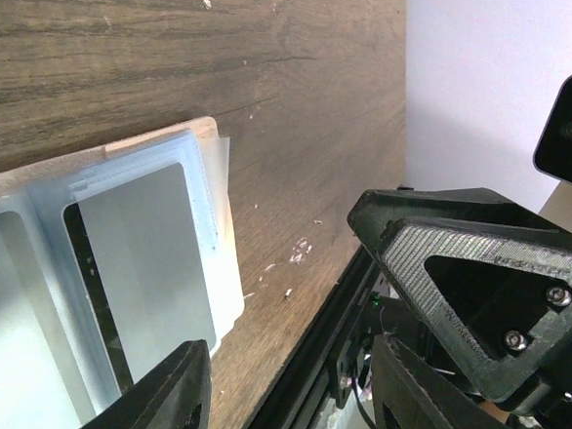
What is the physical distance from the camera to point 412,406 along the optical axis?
68 millimetres

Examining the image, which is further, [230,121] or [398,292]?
[230,121]

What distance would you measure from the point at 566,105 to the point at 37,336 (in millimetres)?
209

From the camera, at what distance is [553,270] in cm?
12.1

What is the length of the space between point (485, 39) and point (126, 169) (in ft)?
1.859

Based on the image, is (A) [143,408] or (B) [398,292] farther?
(B) [398,292]

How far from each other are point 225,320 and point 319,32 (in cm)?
21.1

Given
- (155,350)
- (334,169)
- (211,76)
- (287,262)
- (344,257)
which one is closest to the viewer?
(155,350)

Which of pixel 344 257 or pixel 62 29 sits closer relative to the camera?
pixel 62 29

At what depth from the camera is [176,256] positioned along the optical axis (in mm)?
148

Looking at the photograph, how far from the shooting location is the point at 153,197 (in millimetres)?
135

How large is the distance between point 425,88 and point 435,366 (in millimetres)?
413

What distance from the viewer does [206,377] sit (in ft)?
0.315

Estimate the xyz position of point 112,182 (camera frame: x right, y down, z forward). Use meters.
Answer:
(-0.055, -0.010, 0.121)

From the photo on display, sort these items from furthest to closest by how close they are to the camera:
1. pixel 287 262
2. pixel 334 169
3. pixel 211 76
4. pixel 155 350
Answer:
pixel 334 169 → pixel 287 262 → pixel 211 76 → pixel 155 350

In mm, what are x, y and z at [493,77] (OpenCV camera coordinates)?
(295, -195, 541)

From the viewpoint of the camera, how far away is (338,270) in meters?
0.356

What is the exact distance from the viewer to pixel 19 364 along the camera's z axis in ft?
0.338

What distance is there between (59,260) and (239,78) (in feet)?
0.416

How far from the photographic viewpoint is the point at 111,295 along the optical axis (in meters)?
0.124

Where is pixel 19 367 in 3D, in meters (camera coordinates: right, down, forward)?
(-0.073, 0.042, 0.103)

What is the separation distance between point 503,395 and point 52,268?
6.18 inches

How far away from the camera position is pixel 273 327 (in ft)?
0.824
